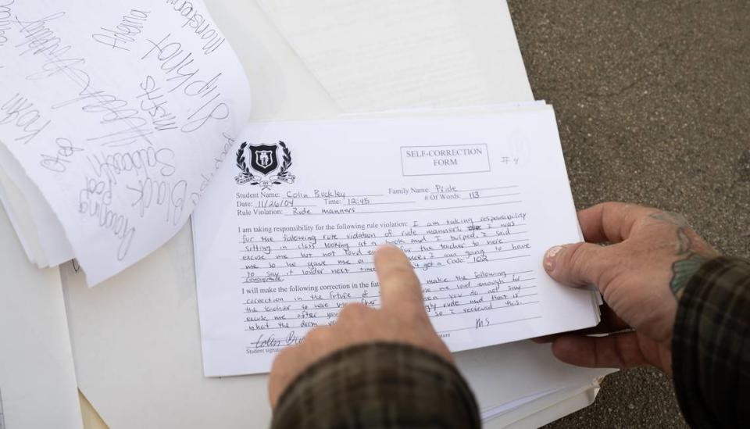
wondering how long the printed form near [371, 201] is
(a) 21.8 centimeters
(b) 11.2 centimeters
(a)
